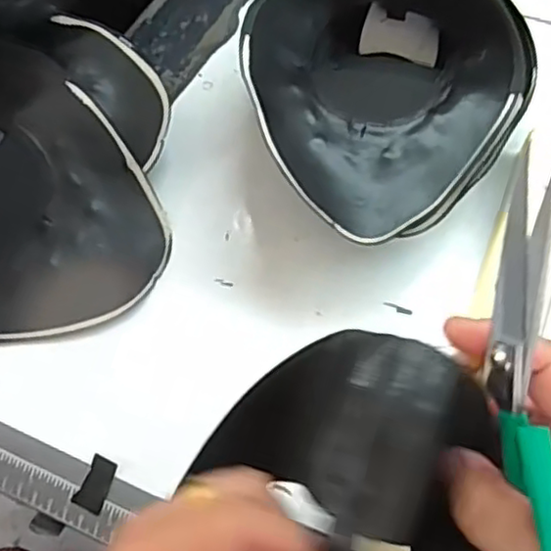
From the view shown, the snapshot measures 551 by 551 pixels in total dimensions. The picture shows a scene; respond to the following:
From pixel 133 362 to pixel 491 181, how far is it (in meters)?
0.264

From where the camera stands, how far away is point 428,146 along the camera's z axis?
408mm

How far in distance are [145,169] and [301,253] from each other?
0.122 m

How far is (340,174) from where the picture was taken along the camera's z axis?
400 millimetres

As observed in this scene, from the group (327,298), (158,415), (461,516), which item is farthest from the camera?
(327,298)

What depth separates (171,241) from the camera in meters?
0.442

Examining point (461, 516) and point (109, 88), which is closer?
point (461, 516)

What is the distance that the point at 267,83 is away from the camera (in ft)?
1.390

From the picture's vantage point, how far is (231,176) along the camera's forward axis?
1.530 ft

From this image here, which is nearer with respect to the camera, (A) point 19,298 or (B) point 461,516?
(B) point 461,516

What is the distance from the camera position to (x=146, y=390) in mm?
396

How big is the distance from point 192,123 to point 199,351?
0.578 feet

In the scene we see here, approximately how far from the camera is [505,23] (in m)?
0.429

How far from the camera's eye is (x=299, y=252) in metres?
0.442

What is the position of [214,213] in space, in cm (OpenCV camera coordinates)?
(-4.1, -4.3, 45.3)

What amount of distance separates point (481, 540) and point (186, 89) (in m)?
0.385

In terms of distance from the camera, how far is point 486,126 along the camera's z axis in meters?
0.401

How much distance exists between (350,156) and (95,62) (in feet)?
0.659

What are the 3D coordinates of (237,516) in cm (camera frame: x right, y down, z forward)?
(-1.3, 8.1, 23.4)

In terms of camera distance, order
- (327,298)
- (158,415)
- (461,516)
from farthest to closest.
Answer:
(327,298), (158,415), (461,516)

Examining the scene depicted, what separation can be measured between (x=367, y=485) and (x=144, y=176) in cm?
28.6

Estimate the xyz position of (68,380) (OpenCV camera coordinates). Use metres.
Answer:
(-0.121, 0.060, 0.398)
